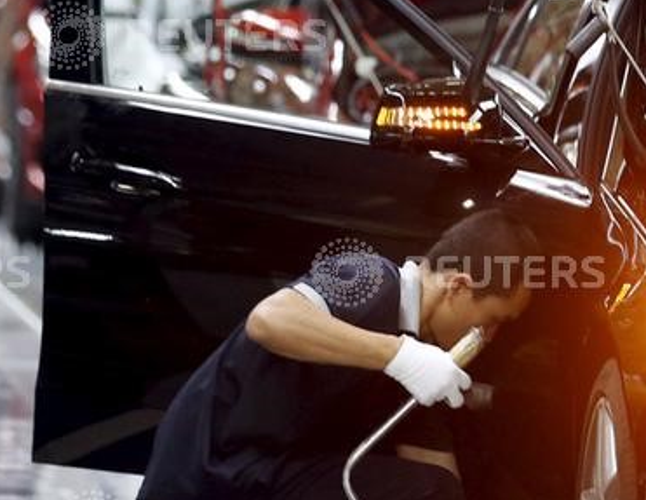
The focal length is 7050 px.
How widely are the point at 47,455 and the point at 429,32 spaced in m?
1.38

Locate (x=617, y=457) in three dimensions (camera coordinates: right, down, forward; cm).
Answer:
(59, 42, 1414)

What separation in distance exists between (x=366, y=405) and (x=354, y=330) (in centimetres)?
70

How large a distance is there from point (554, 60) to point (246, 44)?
236cm

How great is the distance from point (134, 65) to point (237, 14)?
3.72 feet

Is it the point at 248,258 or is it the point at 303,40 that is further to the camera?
the point at 303,40

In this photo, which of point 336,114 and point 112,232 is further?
point 336,114

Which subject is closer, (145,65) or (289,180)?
(289,180)

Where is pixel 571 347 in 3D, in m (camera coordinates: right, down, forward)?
(0.55, 0.22, 15.57)

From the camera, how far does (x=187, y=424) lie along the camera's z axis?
1568 centimetres

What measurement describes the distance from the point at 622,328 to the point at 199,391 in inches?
62.8

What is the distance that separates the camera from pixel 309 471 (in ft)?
51.0

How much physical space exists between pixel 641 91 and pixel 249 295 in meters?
1.88

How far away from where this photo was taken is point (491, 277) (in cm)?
1524

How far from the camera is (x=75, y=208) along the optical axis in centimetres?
1700

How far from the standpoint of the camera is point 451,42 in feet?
54.5

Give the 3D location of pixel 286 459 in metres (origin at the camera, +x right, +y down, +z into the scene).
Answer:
(-0.08, 0.46, 15.56)

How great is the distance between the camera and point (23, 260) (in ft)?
109

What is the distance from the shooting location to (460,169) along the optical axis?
16.3 meters

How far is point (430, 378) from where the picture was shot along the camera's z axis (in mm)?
15033

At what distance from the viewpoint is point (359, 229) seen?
16469 millimetres
